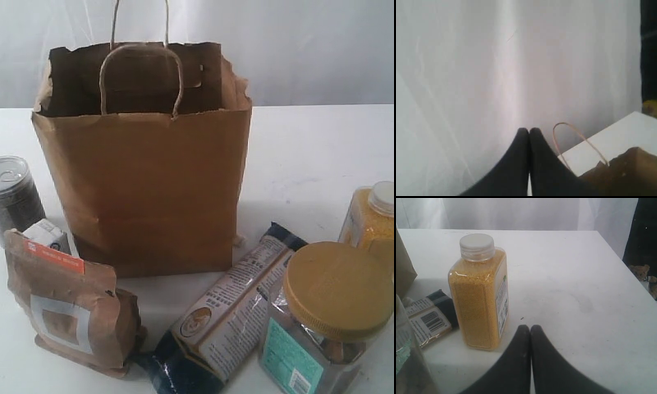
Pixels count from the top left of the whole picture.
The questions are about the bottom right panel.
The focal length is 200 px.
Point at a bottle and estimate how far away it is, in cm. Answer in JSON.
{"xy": [480, 296], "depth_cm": 24.1}
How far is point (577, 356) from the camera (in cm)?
30.1
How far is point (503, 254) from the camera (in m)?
0.281
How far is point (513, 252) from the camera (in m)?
0.567
